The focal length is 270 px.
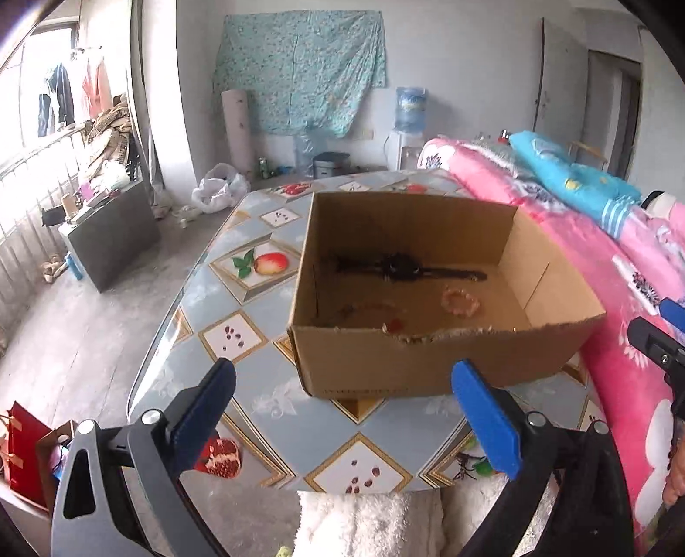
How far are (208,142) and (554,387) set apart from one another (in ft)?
7.13

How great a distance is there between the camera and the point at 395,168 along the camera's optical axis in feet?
6.62

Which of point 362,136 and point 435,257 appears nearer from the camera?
point 435,257

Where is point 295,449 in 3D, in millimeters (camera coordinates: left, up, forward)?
(42, -151, 201)

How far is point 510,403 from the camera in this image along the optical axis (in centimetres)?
7.0

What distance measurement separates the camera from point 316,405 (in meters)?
0.24

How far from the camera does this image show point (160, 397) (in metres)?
0.23

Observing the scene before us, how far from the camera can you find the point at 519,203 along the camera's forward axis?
1.700ft

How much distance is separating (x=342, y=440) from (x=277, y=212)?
1.430 feet

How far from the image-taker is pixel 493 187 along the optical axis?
598 mm

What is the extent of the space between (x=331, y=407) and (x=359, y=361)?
8.2 cm

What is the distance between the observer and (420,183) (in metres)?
0.65

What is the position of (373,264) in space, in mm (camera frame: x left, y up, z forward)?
(-44, 20, 380)

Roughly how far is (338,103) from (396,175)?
1544mm

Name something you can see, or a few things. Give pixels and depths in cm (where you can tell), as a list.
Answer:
- pink bead bracelet [461, 301]
- fruit-patterned table [236, 339]: 29.3 cm
- white fluffy cloth [353, 522]
- red bag [22, 449]
- grey cabinet [109, 230]
- blue pillow [571, 179]

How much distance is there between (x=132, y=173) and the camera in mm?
1351

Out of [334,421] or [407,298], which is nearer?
[334,421]

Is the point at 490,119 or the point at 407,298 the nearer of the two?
the point at 407,298
